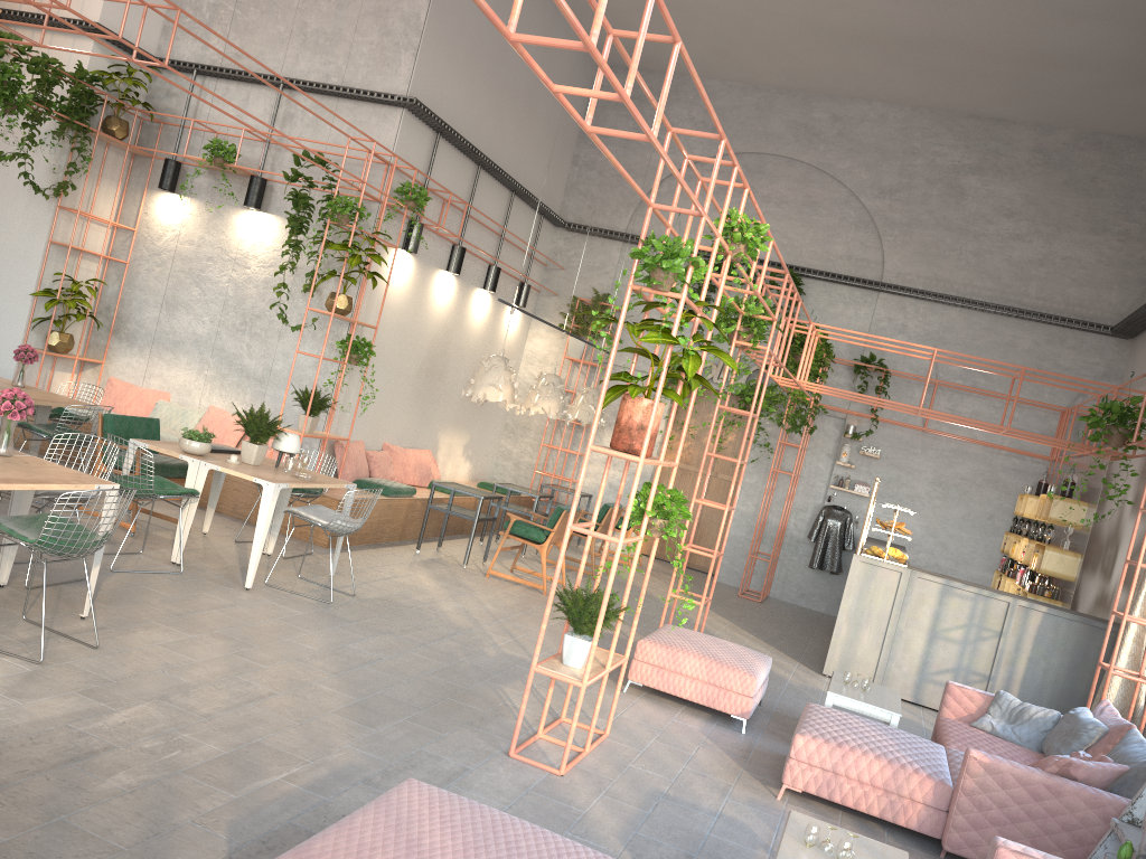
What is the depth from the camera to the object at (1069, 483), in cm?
1066.9
